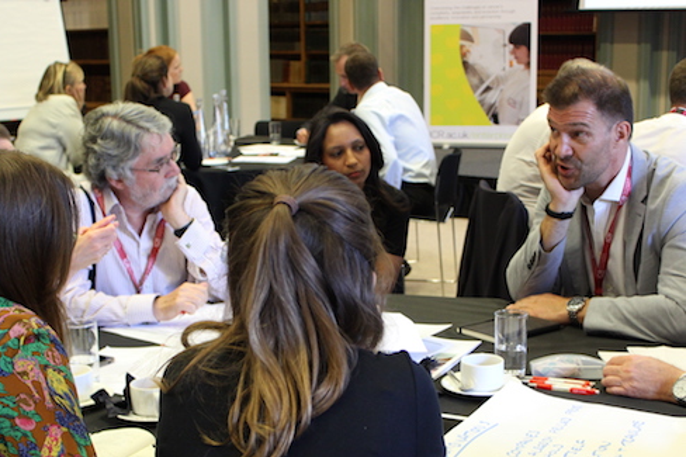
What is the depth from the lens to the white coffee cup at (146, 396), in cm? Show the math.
Edge pixels: (144, 377), (144, 417)
Real size across the line of sight ≈ 7.3 cm
Size in pixels = 417 − 377 = 40 px
Focal length ≈ 1520 px
Depth = focal length × real size / size in pixels = 1520 × 7.3 / 40 = 277.4 cm
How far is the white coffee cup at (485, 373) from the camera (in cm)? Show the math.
Edge pixels: (459, 372), (505, 372)
Real size across the line of sight ≈ 8.6 cm
Size in pixels = 505 − 459 = 46 px
Depth = focal length × real size / size in pixels = 1520 × 8.6 / 46 = 284.2 cm
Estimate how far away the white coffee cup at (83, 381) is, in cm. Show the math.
Edge pixels: (74, 363), (84, 402)
Real size across the line of sight ≈ 7.7 cm
Size in pixels = √((84 − 74)² + (402 − 363)²) = 40 px
Depth = focal length × real size / size in pixels = 1520 × 7.7 / 40 = 292.6 cm
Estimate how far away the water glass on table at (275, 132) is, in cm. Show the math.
Edge pixels: (275, 120), (274, 144)
Real size across the line of sight ≈ 12.3 cm
Size in pixels = √((275 − 274)² + (144 − 120)²) = 24 px
Depth = focal length × real size / size in pixels = 1520 × 12.3 / 24 = 779.0 cm
